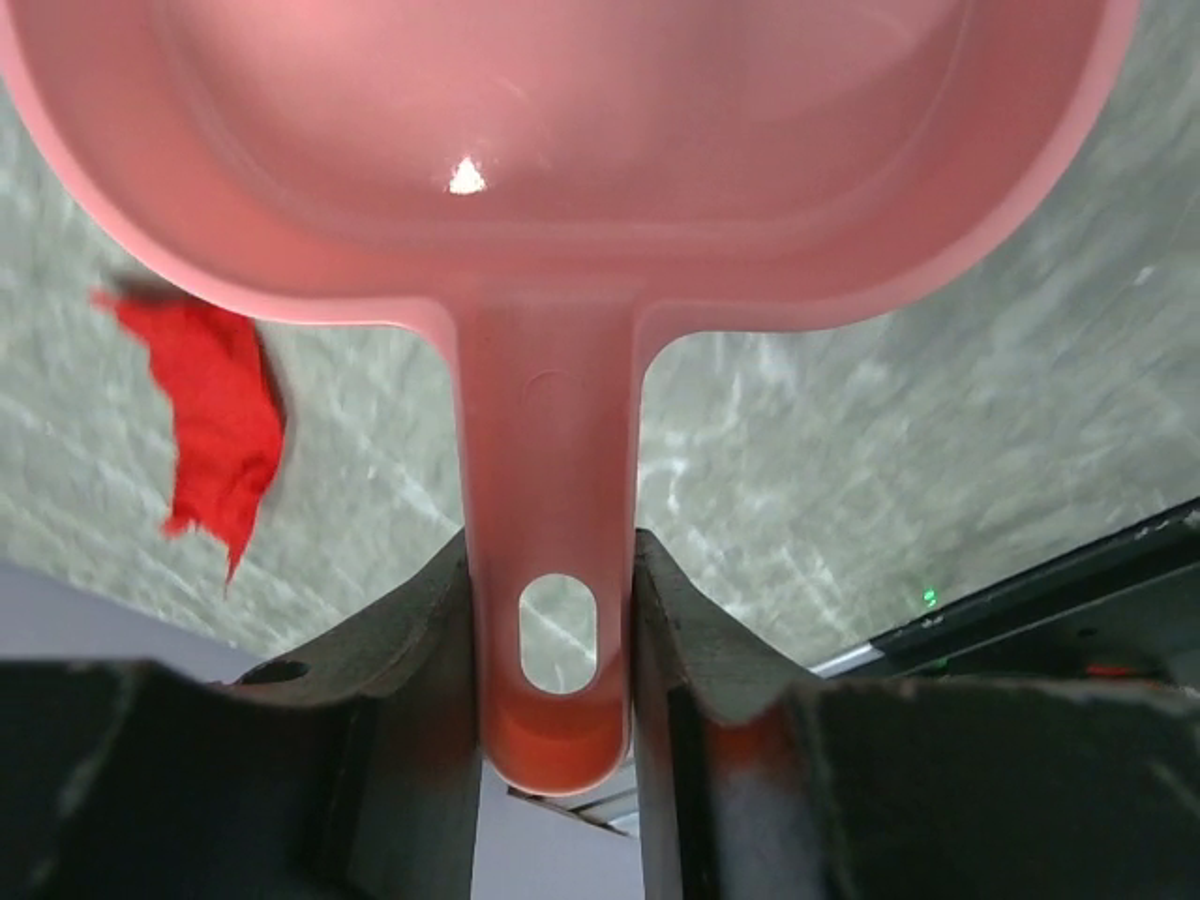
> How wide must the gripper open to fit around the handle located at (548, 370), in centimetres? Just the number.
2.5
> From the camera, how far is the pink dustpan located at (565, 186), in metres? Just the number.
0.118
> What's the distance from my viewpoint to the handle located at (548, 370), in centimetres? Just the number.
10.0
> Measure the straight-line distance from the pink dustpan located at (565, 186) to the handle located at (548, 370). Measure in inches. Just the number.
1.4
